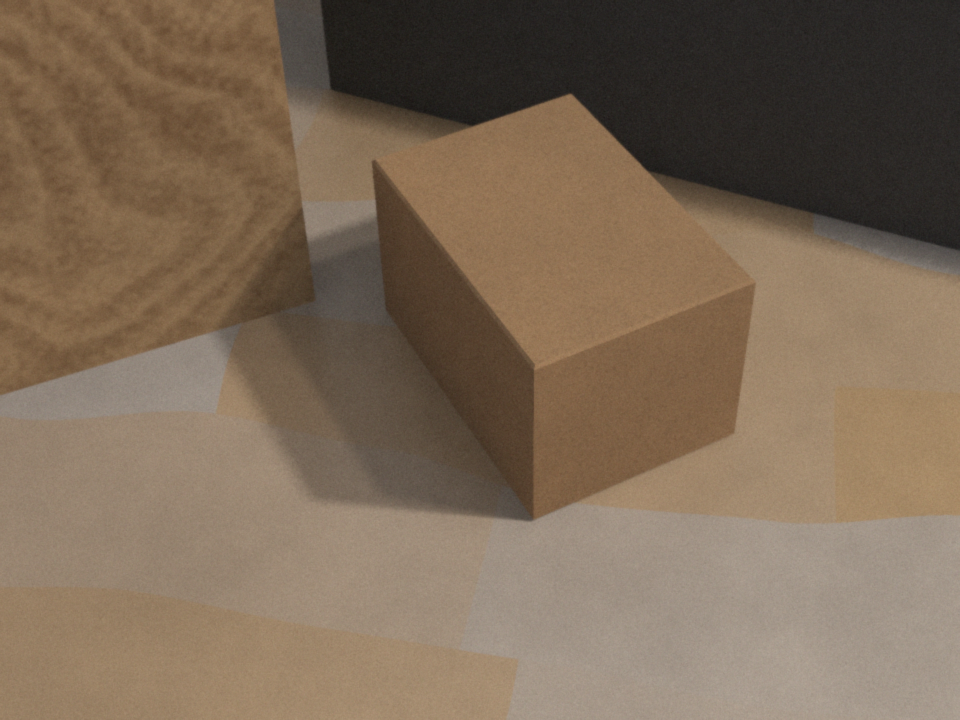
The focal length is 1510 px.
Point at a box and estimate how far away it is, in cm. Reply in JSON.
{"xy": [561, 300], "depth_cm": 37.3}
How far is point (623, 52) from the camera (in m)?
0.474
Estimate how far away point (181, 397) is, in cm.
43.4
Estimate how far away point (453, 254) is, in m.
0.386
